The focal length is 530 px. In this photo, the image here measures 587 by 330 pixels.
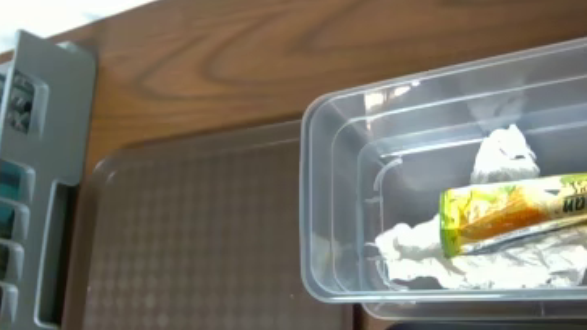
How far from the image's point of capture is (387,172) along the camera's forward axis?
1.313 feet

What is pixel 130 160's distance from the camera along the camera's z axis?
0.535m

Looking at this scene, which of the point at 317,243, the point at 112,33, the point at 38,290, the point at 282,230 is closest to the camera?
the point at 317,243

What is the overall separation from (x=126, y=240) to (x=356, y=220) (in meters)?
0.248

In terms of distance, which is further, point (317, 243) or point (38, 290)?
point (38, 290)

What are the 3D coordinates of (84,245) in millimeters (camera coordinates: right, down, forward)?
(-216, 83, 528)

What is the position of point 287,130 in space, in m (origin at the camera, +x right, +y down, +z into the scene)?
(-0.006, -0.030, 0.464)

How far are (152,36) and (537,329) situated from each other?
46.9cm

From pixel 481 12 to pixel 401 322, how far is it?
24.7 centimetres

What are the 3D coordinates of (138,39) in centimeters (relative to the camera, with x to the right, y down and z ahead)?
(-17.5, -14.0, 59.5)

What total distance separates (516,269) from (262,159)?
0.228m

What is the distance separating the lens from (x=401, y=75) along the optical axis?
437 millimetres

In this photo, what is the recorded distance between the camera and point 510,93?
1.113 feet

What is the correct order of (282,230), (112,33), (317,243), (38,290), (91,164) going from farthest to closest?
(112,33), (91,164), (38,290), (282,230), (317,243)

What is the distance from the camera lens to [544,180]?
1.097ft

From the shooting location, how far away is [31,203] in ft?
1.662

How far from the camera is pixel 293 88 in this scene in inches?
18.87

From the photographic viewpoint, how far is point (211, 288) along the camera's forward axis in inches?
17.69

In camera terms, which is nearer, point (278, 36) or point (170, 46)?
point (278, 36)

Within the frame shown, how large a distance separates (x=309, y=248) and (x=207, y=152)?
0.707ft

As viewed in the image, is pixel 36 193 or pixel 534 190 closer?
pixel 534 190

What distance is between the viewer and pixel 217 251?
0.459 meters
